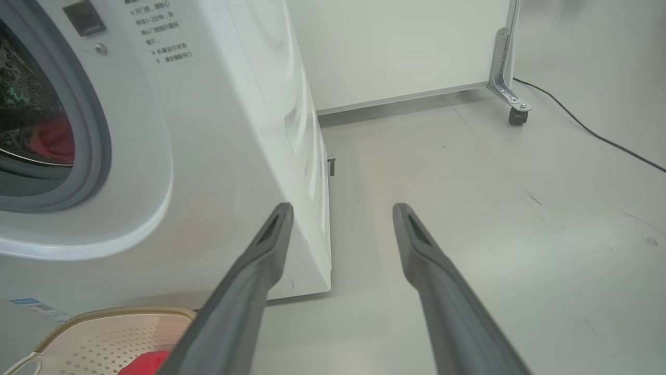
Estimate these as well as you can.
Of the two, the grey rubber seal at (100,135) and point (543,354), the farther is point (543,354).
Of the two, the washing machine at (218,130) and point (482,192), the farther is point (482,192).
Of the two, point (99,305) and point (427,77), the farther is point (427,77).
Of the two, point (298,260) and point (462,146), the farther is point (462,146).
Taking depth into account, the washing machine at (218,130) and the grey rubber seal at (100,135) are 12 centimeters apart.
